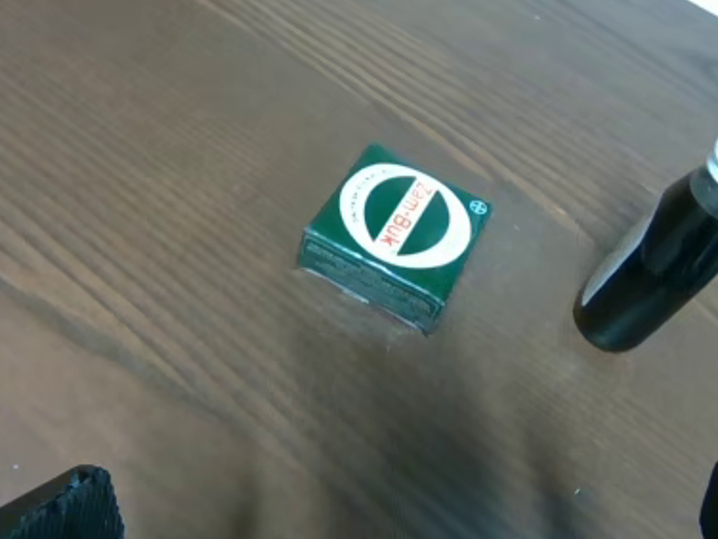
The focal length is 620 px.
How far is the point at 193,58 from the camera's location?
1.081 feet

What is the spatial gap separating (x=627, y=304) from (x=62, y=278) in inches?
8.75

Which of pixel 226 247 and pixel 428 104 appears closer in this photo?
pixel 226 247

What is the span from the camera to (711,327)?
0.960 feet

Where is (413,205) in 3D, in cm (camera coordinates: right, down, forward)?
(2.3, -2.7, 26.1)

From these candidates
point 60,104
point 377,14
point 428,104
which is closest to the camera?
point 60,104

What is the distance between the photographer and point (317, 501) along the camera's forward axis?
0.206m

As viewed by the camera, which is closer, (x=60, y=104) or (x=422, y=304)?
(x=422, y=304)

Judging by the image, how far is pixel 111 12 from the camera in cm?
33.7

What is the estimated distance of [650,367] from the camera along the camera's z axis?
10.61 inches

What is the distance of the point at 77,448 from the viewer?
202 millimetres

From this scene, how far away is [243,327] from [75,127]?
126 mm

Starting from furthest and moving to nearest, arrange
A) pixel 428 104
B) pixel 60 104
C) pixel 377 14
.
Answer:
pixel 377 14
pixel 428 104
pixel 60 104

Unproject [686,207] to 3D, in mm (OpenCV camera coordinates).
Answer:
(119, -23, 218)

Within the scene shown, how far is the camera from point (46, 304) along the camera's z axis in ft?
0.753

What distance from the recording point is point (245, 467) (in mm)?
208

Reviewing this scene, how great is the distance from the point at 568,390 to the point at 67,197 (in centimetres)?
22.0

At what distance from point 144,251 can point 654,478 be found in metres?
0.221

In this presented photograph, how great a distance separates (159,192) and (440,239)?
0.399 feet

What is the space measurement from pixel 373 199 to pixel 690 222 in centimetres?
12.1

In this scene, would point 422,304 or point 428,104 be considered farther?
point 428,104

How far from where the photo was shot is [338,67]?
0.352m

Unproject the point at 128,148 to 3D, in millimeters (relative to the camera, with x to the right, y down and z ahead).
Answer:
(-102, -54, 283)
